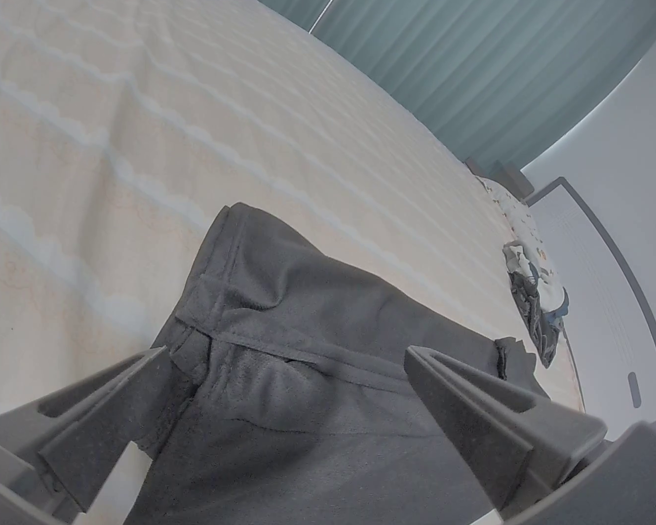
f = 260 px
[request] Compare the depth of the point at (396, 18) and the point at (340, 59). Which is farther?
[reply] The point at (396, 18), I'd say.
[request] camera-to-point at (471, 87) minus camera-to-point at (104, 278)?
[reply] My estimate is 1.175 meters.
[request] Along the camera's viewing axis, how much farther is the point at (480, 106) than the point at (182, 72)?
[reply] 1.155 meters farther.
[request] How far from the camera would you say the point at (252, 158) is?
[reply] 0.212 meters from the camera.
